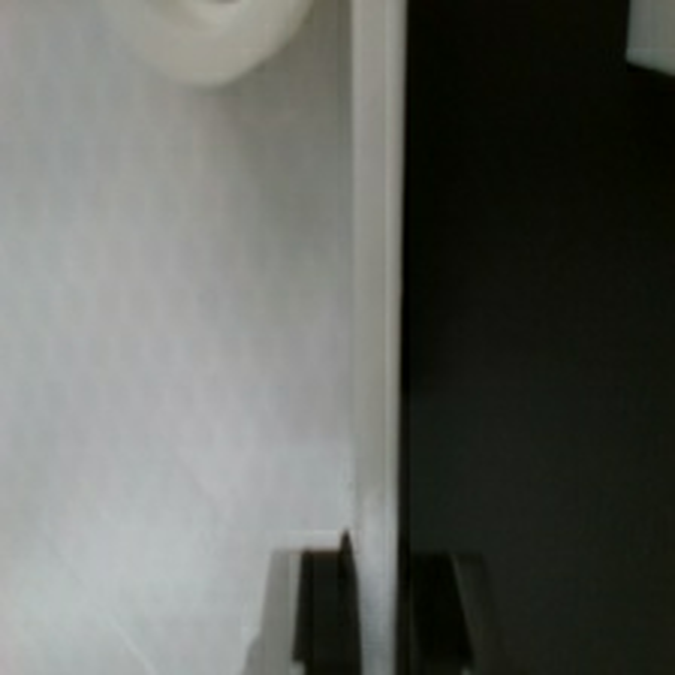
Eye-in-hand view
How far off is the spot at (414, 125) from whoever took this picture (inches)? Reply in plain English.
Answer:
The estimated depth of the spot at (414, 125) from the camera is 3.6 inches.
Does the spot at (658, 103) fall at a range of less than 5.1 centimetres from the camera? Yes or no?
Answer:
No.
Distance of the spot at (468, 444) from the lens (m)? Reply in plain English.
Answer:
The camera is separated from the spot at (468, 444) by 0.105 metres.
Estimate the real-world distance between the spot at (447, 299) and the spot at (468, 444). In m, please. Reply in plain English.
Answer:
Measured point to point, the spot at (447, 299) and the spot at (468, 444) are 0.020 metres apart.
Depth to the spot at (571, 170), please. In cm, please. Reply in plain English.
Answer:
Relative to the camera, the spot at (571, 170) sits at a depth of 9.3 centimetres.
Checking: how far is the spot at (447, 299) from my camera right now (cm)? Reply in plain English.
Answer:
Relative to the camera, the spot at (447, 299) sits at a depth of 9.9 centimetres.
